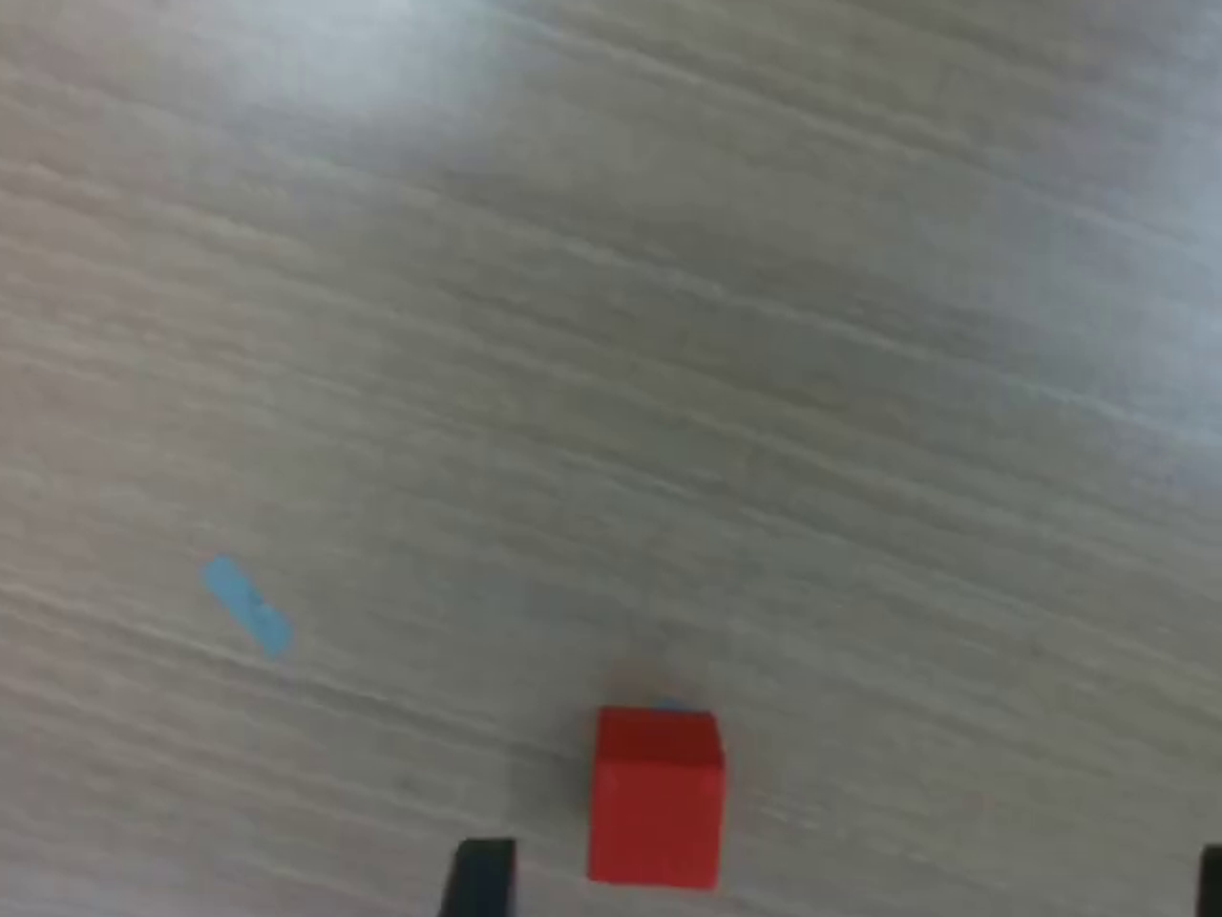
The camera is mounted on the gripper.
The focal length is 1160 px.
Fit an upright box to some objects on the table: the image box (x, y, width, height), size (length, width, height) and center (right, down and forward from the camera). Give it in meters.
- red cube: [588, 707, 138, 181]; [0.026, 0.025, 0.026]; [0.009, 0.067, 0.237] m

